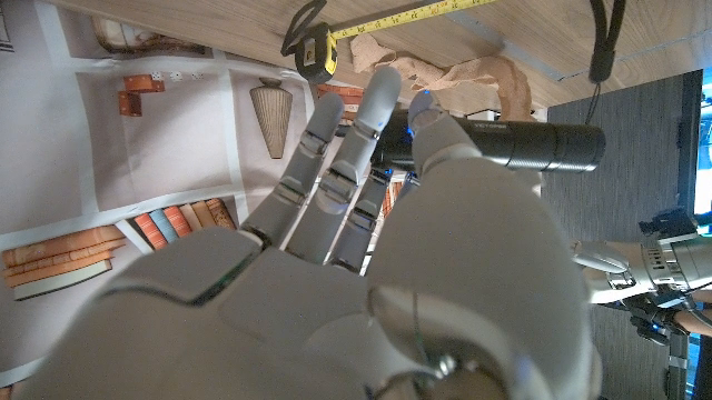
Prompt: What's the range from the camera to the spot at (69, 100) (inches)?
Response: About 13.4 in.

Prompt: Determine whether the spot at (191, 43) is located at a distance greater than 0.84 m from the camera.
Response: No.

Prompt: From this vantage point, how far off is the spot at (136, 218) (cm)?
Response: About 37.8 cm.

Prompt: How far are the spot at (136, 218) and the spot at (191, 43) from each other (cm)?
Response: About 27.1 cm.

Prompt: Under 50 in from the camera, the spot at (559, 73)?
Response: Yes.

